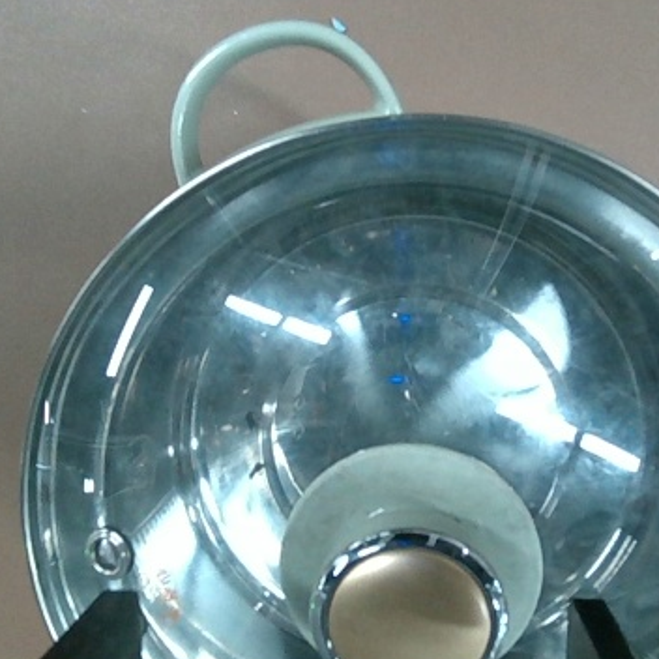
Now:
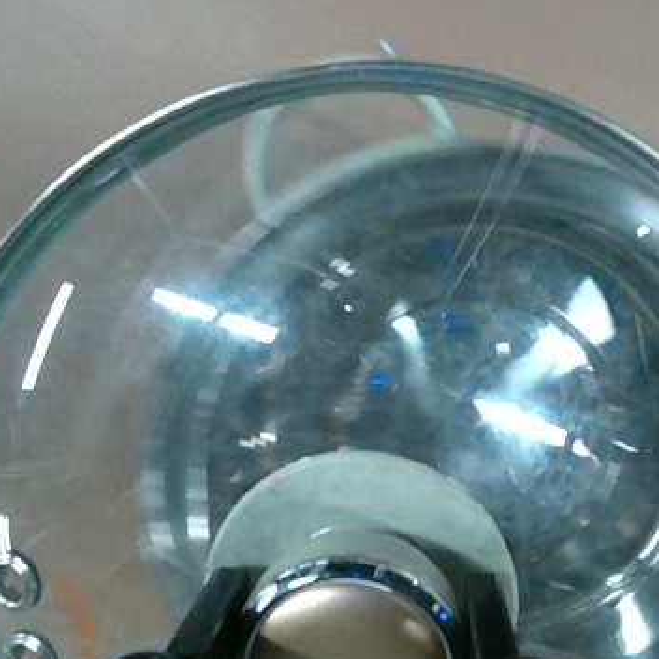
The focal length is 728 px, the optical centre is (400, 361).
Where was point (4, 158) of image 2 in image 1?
out of view
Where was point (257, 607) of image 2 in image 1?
moved
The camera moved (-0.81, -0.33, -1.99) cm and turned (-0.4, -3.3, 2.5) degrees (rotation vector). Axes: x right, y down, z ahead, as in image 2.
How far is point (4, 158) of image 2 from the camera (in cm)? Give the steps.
Match in image 1: out of view, so can't triangulate
Depth by eye ≈ 36.5 cm
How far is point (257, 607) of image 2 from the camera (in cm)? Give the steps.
Match in image 1: it moved, so can't triangulate
Depth by eye ≈ 13.3 cm
